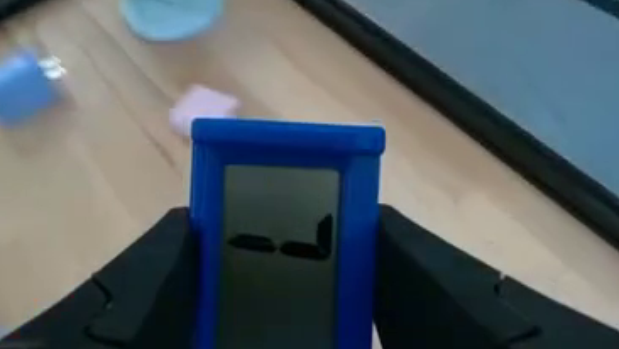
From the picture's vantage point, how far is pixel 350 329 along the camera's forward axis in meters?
0.098

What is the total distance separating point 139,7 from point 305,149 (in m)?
0.478

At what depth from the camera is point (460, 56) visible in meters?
1.619

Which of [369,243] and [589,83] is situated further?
[589,83]

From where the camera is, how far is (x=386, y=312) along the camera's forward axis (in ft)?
0.315

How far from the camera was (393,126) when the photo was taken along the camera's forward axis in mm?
442

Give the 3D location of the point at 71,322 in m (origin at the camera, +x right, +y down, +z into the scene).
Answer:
(-0.027, 0.017, 0.061)

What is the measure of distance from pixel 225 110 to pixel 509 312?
367 millimetres

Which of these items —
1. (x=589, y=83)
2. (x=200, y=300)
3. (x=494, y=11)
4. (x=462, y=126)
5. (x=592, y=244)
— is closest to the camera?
(x=200, y=300)

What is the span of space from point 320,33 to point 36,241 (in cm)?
30.0

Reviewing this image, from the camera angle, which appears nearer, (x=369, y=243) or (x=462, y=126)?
(x=369, y=243)

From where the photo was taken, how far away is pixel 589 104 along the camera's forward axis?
1.513 m

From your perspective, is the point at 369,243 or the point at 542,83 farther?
the point at 542,83

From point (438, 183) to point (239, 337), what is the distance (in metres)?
0.332

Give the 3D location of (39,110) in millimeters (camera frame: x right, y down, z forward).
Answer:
(-240, -56, 461)

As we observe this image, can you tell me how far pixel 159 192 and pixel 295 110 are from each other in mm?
128

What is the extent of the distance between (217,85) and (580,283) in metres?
0.304

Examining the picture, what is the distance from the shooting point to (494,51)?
1627mm

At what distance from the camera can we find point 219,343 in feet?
0.319

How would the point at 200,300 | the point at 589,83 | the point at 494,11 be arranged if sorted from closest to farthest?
1. the point at 200,300
2. the point at 589,83
3. the point at 494,11

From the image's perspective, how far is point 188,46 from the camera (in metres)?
0.498

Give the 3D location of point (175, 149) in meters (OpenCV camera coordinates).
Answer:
(-0.109, -0.020, 0.434)

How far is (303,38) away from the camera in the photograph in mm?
500
